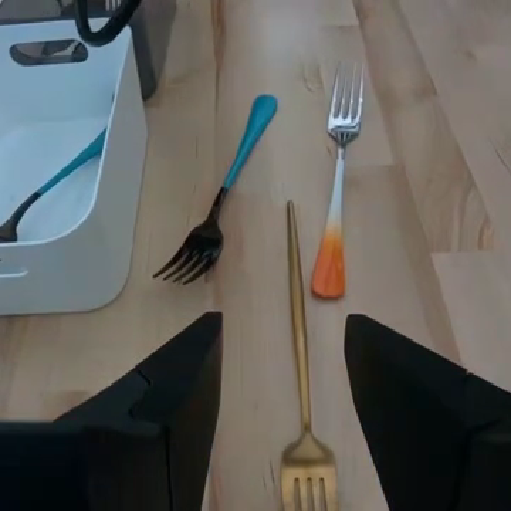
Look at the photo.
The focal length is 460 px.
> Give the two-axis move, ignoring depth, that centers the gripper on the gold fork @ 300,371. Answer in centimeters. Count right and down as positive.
[1.7, 8.8]
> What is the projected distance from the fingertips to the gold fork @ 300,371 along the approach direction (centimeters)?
12.1
